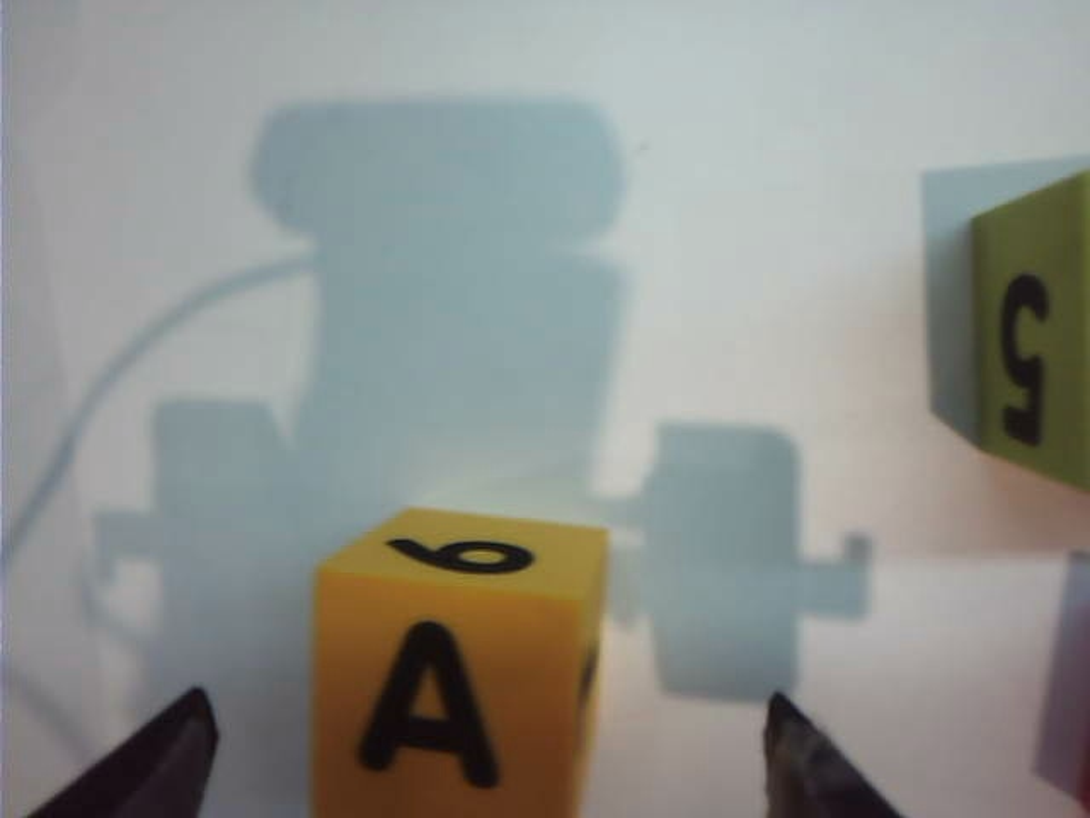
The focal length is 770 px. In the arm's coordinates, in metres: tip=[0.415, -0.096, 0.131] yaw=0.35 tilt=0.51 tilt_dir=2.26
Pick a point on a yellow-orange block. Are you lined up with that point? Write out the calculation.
Yellow-orange block: at (455, 621)
Going straight down, the gripper lands at: (549, 620)
Gap right in the image ≈ -0.016 m
Gap up in the image ≈ -0.001 m
Image right, in the arm's axes = (cos(yaw), sin(yaw)) = (cos(0.35), sin(0.35)) = (0.939, 0.343)
Image up, in the arm's axes = (-sin(yaw), cos(yaw)) = (-0.343, 0.939)
Move = gap right · image right + gap up · image up = -0.016 · (0.939, 0.343) + (-0.001) · (-0.343, 0.939) = (-0.015, -0.006) m
Goal = tip + move = (0.415, -0.096) + (-0.015, -0.006) = (0.400, -0.102) m
Distance to move = √((-0.015)² + (-0.006)²) = 0.016 m
Lined up (within 0.02 m)? 0.016 < 0.02, so yes
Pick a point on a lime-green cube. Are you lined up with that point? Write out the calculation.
Lime-green cube: at (1031, 242)
Going straight down, the gripper lands at: (549, 620)
Gap right in the image ≈ 0.084 m
Gap up in the image ≈ 0.069 m
Image right, in the arm's axes = (cos(yaw), sin(yaw)) = (cos(0.35), sin(0.35)) = (0.939, 0.343)
Image up, in the arm's axes = (-sin(yaw), cos(yaw)) = (-0.343, 0.939)
Move = gap right · image right + gap up · image up = 0.084 · (0.939, 0.343) + 0.069 · (-0.343, 0.939) = (0.055, 0.094) m
Goal = tip + move = (0.415, -0.096) + (0.055, 0.094) = (0.470, -0.002) m
Distance to move = √(0.055² + 0.094²) = 0.109 m
Lined up (within 0.02 m)? 0.109 ≥ 0.02, so no
